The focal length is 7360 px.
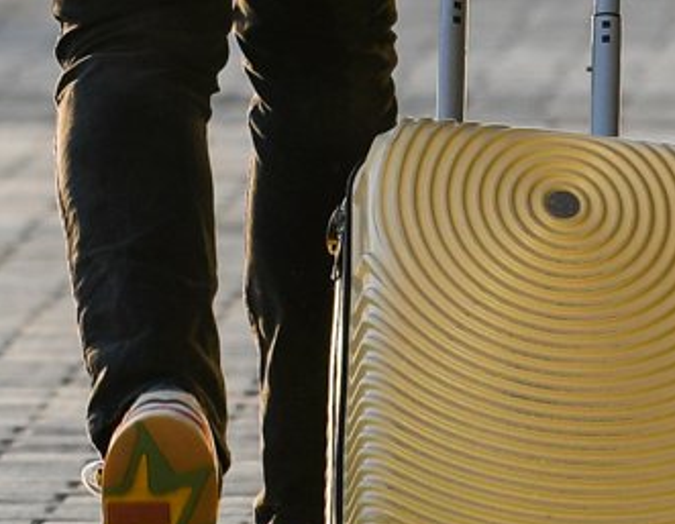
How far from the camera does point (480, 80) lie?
17779 mm

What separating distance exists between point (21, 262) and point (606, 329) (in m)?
6.46

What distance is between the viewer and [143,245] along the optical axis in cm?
812

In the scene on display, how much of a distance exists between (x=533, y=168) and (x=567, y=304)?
171mm

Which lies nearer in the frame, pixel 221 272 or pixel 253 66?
pixel 253 66

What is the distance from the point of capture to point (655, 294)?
7.72 metres

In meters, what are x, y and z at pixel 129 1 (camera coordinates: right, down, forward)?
(-0.23, -0.29, 8.17)

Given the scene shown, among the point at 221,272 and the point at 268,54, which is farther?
the point at 221,272

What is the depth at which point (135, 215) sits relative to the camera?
320 inches

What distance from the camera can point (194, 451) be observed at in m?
7.80

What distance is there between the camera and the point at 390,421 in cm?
771

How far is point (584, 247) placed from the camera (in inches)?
303

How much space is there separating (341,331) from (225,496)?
267 cm

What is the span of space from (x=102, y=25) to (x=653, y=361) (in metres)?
0.87

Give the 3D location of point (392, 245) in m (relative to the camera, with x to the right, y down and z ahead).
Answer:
(0.06, -0.02, 7.74)

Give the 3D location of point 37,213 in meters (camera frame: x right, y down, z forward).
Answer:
(-0.61, -0.10, 15.02)

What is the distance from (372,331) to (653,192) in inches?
13.0

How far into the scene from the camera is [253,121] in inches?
345

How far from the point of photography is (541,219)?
771 centimetres

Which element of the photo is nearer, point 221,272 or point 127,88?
point 127,88

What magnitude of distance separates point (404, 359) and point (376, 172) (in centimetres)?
22
